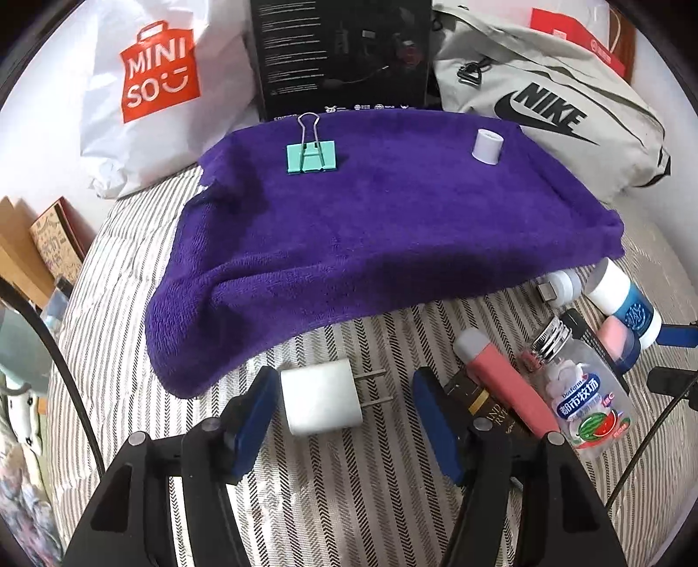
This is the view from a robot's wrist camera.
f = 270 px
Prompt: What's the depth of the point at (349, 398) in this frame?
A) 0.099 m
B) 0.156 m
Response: A

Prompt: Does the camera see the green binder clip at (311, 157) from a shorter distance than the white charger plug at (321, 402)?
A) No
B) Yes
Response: A

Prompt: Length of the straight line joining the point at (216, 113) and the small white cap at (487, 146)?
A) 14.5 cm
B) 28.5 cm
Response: B

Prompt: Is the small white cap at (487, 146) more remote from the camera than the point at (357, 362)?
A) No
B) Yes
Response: B

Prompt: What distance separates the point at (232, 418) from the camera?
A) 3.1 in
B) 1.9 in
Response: A

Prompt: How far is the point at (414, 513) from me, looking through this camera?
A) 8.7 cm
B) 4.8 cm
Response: A

